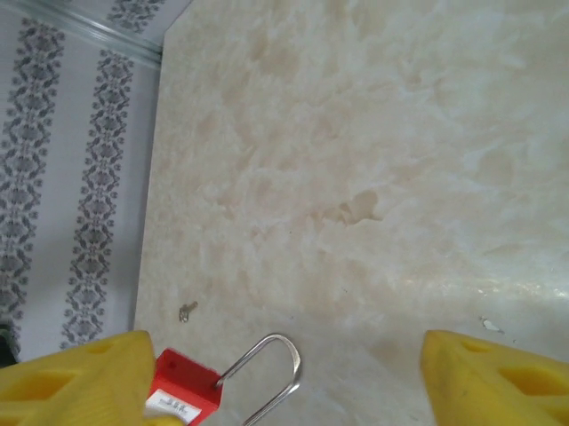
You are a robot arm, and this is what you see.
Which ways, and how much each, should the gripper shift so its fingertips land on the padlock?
left: 50 mm, down: 83 mm, forward: 52 mm
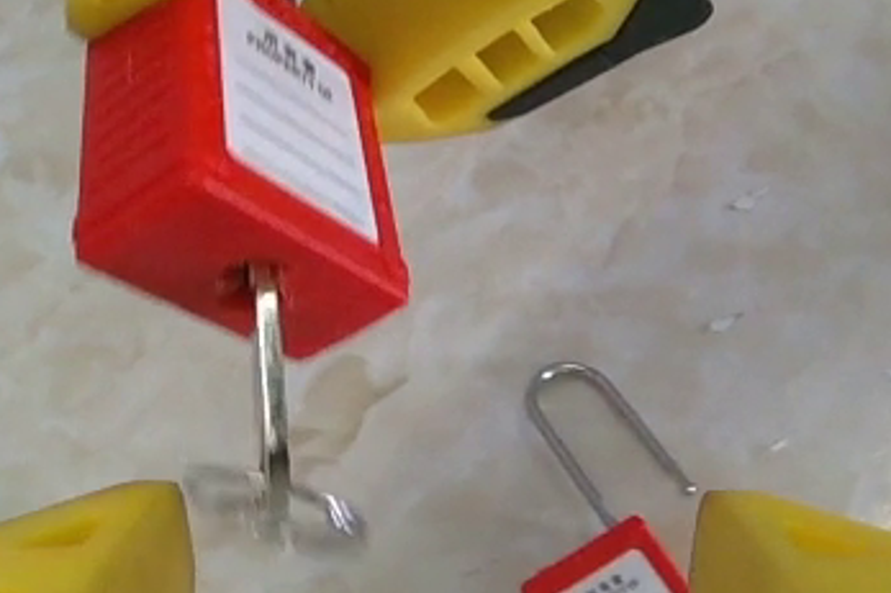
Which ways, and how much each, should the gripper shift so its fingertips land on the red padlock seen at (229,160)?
left: 23 mm, up: 25 mm, forward: 29 mm
